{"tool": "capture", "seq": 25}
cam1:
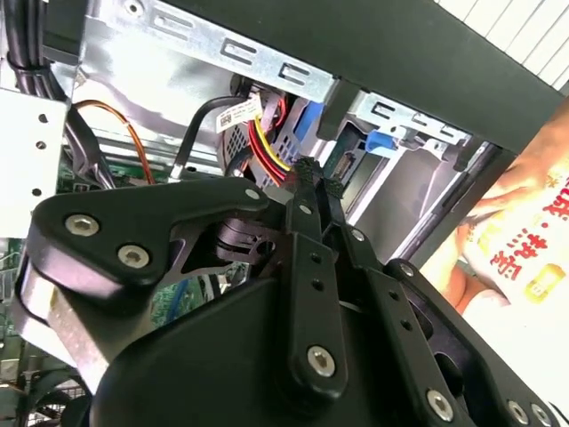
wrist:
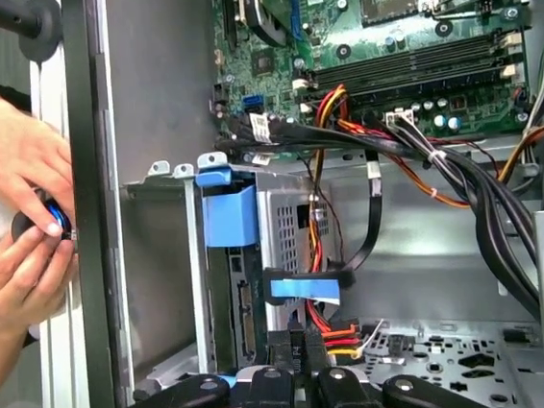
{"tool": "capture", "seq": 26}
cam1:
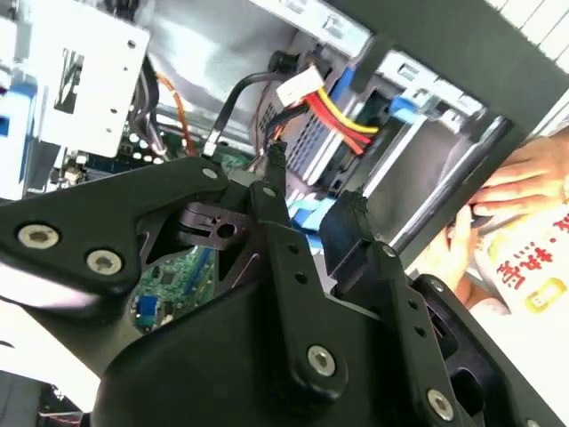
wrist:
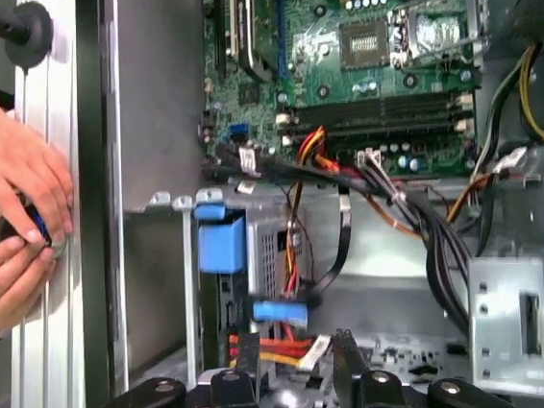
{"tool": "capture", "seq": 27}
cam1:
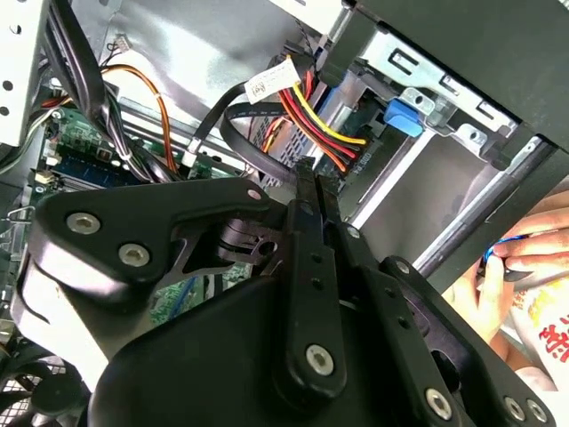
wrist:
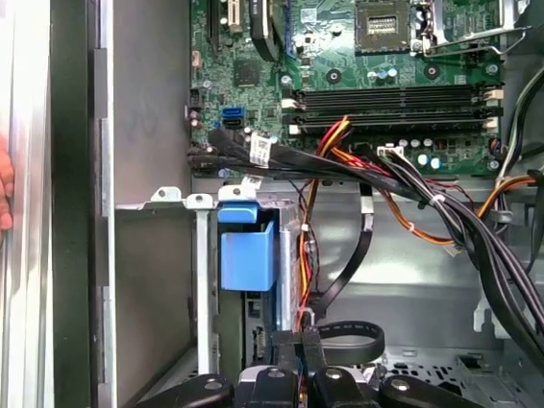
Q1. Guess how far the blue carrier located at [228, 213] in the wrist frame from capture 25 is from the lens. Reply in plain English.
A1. 19.0 centimeters or so.

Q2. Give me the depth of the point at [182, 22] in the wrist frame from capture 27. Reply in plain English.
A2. It's roughly 30.7 centimeters from the lens.

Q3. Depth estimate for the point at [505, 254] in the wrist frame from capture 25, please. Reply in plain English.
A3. Looks like 17.3 centimeters.

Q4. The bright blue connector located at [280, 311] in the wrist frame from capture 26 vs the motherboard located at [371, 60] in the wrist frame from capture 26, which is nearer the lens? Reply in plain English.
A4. The closer one is the bright blue connector.

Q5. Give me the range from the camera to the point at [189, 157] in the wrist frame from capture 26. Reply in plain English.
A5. Approximately 35.3 centimeters.

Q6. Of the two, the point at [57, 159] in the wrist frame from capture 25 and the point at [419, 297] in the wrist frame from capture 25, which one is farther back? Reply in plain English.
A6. It would be the point at [57, 159] in the wrist frame from capture 25.

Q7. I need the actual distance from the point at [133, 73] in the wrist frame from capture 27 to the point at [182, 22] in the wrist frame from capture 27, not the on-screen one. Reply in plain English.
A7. It comes to 9.8 centimeters.

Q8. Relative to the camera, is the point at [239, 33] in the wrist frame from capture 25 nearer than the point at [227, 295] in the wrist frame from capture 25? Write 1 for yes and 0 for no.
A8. 0

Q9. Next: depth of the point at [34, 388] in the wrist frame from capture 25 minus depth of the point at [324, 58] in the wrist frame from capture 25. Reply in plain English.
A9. About 76.1 centimeters.

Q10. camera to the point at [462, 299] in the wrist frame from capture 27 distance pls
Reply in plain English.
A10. Somewhere near 30.6 centimeters.

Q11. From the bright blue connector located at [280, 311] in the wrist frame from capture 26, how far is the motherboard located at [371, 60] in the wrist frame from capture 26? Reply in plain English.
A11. Close to 24.6 centimeters.

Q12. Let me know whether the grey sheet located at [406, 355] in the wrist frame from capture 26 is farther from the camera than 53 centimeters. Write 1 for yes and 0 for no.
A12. 0

